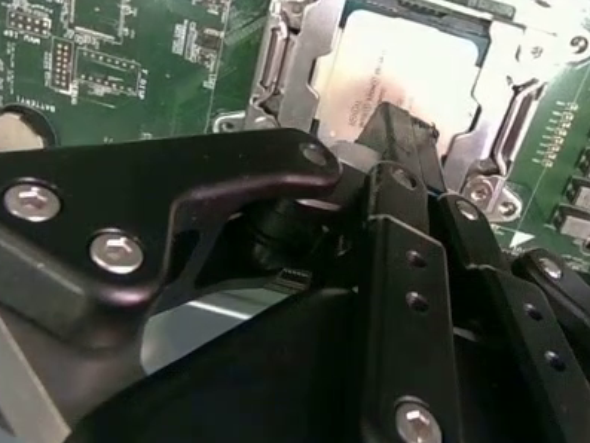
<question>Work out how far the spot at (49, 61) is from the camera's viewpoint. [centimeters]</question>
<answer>The depth is 19.1 cm.</answer>
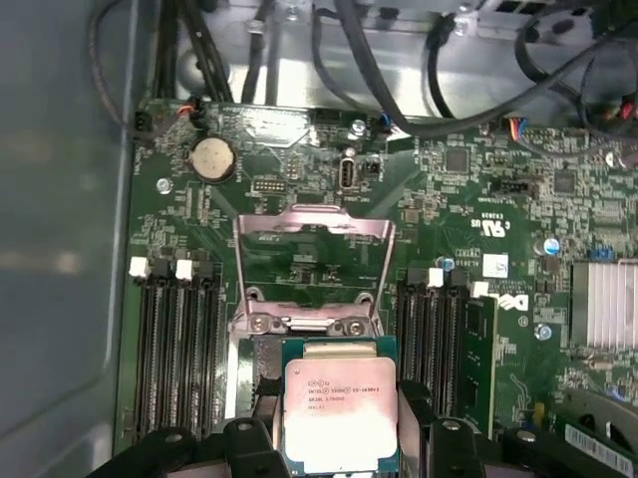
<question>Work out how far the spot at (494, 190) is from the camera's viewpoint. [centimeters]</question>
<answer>The depth is 20.3 cm.</answer>
